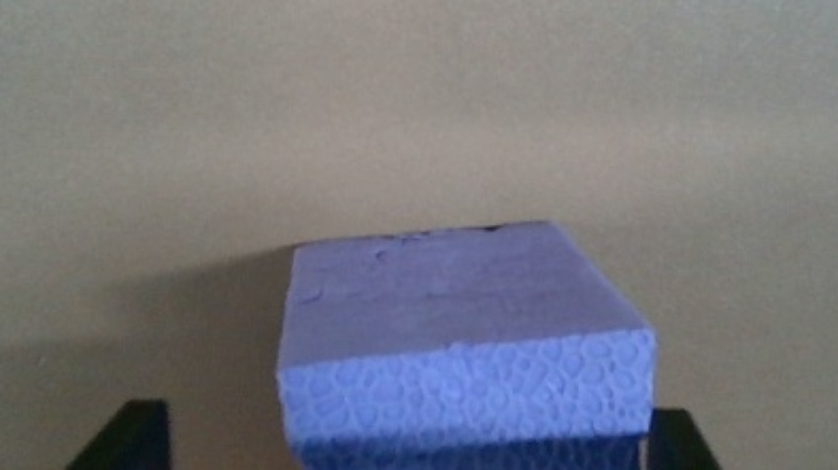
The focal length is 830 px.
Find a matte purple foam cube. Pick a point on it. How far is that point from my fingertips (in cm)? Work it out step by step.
Where the fingertips would meet: pixel (410, 452), depth ≈ 16.4 cm
Matte purple foam cube: pixel (466, 371), depth ≈ 12.4 cm
Ahead = object depth − fingertip depth = 12.4 − 16.4 = -4.0 cm
Right of the fingertips ≈ 1.1 cm
Down from the fingertips ≈ -2.8 cm
Distance = √(ahead² + right² + down²) = √((-4.0)² + 1.1² + (-2.8)²) = 5.0 cm
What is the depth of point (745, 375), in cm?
20.0
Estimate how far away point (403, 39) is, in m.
0.17
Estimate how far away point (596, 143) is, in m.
0.18
